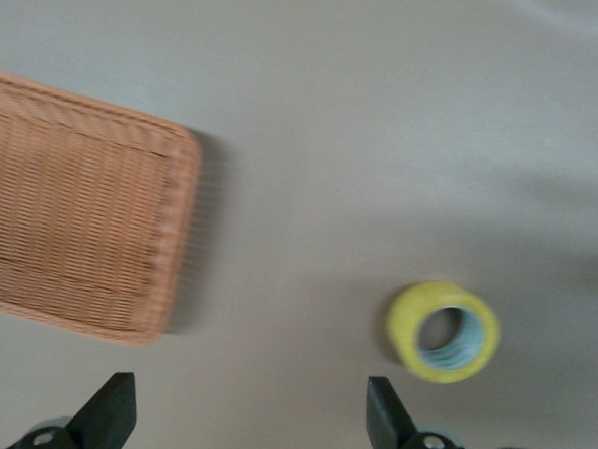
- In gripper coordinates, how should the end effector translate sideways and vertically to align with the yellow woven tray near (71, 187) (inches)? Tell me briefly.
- Go 9.0 inches to the left and 4.2 inches up.
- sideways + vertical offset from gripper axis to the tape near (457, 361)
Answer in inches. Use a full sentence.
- The gripper should go 8.8 inches to the right and 3.9 inches down.
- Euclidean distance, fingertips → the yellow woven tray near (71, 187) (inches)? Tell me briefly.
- 15.5 inches, roughly.
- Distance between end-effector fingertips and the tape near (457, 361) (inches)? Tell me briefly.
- Around 15.0 inches to the tape.
